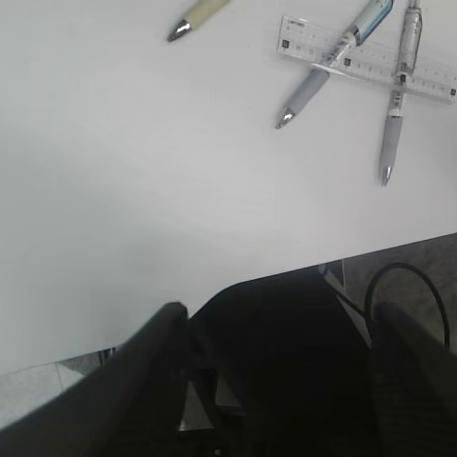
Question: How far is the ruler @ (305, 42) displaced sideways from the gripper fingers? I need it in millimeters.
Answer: Just about 19 millimeters to the right.

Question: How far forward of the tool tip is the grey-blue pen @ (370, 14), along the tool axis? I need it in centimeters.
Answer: The grey-blue pen @ (370, 14): 28.1 centimeters.

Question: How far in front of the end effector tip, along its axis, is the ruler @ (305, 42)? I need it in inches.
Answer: Something like 10.2 inches.

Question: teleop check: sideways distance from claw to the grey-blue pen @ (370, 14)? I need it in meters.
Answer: Best guess: 0.069 meters to the right.

